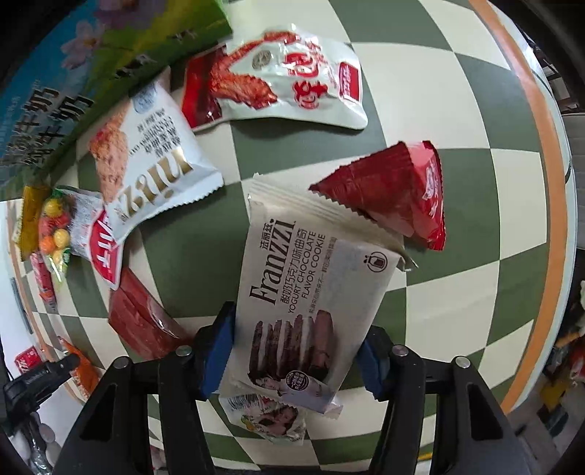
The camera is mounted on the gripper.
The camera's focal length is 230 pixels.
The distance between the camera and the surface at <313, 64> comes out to 97mm.
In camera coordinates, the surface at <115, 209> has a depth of 125mm.
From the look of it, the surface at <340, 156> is 129mm from the camera.
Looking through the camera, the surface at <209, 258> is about 153mm away.
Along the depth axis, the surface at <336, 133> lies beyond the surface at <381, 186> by 37mm.
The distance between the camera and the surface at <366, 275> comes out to 76mm.
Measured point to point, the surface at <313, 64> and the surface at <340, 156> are 61mm apart.
